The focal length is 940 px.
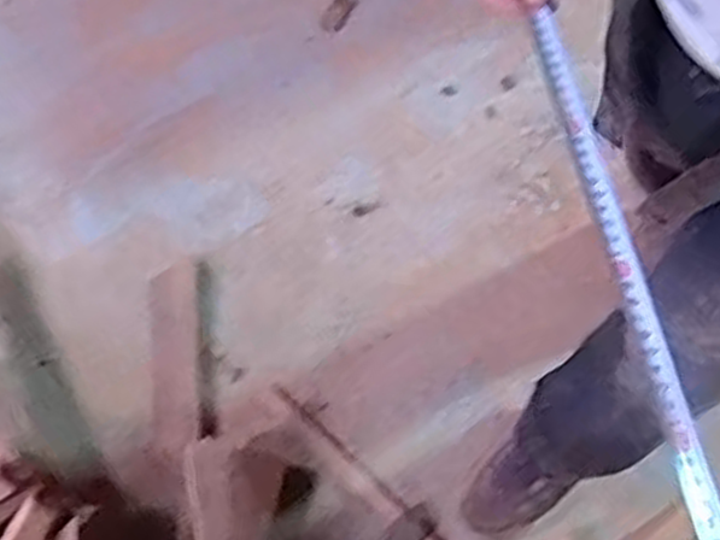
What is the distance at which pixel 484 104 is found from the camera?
4.556ft

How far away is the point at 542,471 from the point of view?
1165 millimetres

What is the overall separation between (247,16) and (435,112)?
0.339m

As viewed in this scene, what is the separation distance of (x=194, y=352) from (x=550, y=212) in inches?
20.97

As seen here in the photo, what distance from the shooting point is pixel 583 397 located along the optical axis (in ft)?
3.472

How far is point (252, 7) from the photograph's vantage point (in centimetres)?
147.8

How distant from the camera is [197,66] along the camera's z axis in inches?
57.44

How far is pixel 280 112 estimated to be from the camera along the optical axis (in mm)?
1418

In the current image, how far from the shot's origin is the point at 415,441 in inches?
49.13

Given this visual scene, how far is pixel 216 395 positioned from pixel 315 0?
0.634 meters

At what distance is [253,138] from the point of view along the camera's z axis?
1405mm

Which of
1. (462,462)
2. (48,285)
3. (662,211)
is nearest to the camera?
(662,211)

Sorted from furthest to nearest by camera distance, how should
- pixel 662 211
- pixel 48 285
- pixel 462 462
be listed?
pixel 48 285
pixel 462 462
pixel 662 211

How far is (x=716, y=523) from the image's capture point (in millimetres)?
430

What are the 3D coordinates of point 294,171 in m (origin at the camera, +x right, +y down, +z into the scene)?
(-0.094, -0.144, 1.385)

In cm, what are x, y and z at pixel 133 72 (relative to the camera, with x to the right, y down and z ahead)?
(-34.5, -30.2, 146.6)

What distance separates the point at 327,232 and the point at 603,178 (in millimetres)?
848

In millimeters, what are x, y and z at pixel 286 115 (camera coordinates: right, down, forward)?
(-109, -232, 1415)

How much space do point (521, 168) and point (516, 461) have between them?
16.85 inches

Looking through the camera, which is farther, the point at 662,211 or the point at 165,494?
the point at 165,494

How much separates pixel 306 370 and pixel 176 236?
278mm

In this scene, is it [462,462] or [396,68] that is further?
[396,68]

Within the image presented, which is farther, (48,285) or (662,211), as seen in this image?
(48,285)
